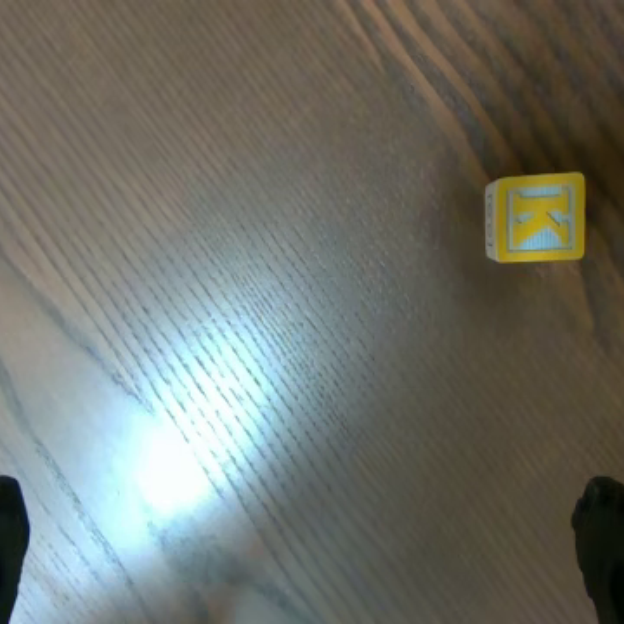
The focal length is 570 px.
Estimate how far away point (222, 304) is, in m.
0.259
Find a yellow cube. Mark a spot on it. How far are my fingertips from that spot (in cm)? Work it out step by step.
Where the fingertips would meet: pixel (289, 512), depth: about 9.5 cm
Yellow cube: pixel (531, 201), depth: about 19.8 cm
Ahead = object depth - fingertip depth = 19.8 - 9.5 = 10.3 cm
Right of the fingertips: about 8.4 cm
Down from the fingertips: about -7.3 cm
Distance = sqrt(ahead^2 + right^2 + down^2) = sqrt(10.3^2 + 8.4^2 + (-7.3)^2) = 15.2 cm
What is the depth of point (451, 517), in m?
0.253
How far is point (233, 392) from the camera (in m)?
0.265
